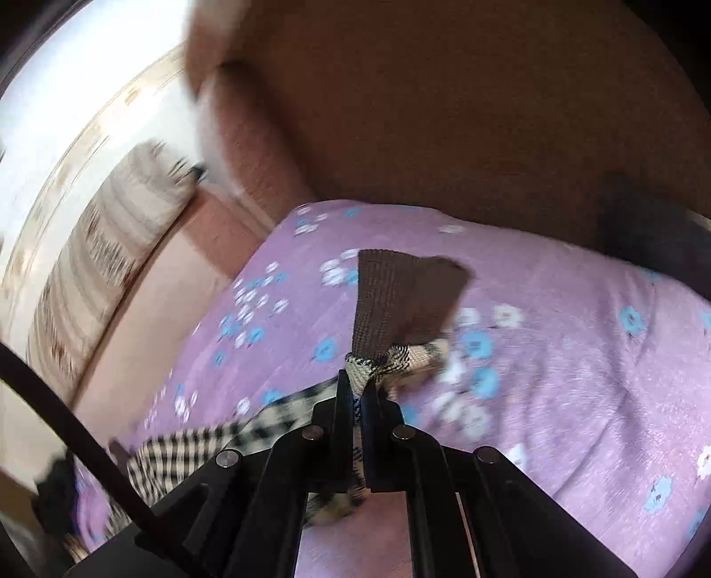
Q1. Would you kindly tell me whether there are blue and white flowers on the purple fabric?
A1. Yes, there are.

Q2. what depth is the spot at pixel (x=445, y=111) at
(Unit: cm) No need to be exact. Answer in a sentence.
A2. From where the picture was taken, the spot at pixel (x=445, y=111) is about 19 centimetres away.

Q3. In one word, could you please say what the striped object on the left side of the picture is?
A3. Cushion

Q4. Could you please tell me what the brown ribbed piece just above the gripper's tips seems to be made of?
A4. Knitted fabric

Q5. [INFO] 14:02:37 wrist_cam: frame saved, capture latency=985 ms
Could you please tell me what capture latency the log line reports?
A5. 985 ms

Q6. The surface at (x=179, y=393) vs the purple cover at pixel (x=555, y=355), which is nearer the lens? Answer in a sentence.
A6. Checking the surface at (x=179, y=393) against the purple cover at pixel (x=555, y=355), the one with less depth is the purple cover at pixel (x=555, y=355).

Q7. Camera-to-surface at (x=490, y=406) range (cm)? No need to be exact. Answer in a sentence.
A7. The surface at (x=490, y=406) sits 13 centimetres from the camera.

